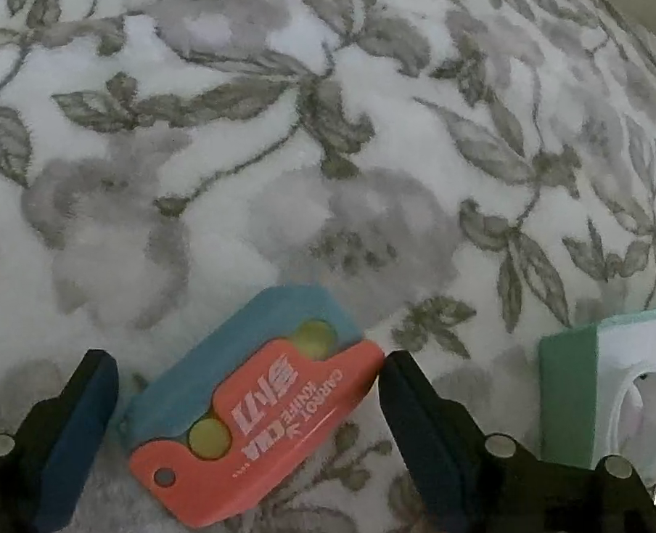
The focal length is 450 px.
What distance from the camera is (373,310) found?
14.4 cm

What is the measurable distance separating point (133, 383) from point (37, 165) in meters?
0.078

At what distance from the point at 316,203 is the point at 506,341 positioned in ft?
0.288

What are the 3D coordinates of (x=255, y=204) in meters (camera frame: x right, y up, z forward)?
(-0.023, 0.020, 0.141)

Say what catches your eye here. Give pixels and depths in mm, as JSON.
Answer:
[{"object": "coral-and-teal carrot knife", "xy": [257, 425], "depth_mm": 102}, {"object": "floral bed", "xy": [174, 106], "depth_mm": 141}]

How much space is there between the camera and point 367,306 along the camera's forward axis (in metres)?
0.144

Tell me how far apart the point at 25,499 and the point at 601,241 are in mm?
237

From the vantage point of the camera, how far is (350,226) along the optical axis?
0.149 metres

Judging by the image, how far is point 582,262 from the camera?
18.3 centimetres

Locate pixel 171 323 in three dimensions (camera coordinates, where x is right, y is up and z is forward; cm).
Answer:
(-4.5, -1.7, 12.3)

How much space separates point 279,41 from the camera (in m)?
0.160

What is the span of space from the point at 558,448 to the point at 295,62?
177mm

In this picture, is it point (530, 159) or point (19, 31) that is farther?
point (530, 159)

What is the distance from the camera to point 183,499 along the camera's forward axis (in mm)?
94

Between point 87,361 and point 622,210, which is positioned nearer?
point 87,361

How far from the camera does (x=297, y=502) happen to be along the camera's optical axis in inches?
4.73

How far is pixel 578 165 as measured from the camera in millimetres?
200

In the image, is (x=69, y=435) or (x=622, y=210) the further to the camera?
(x=622, y=210)
